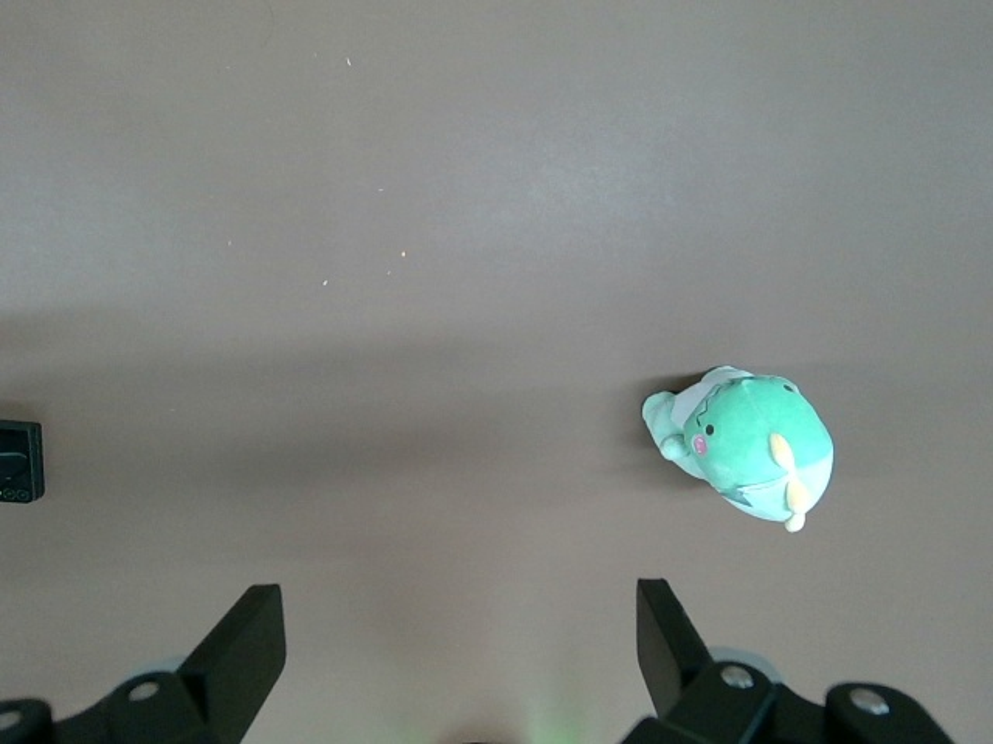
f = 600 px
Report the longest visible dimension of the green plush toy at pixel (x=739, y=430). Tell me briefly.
I'd put the green plush toy at pixel (x=739, y=430) at 14.2 centimetres.
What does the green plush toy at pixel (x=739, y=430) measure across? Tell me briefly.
That'd be about 9.7 centimetres.
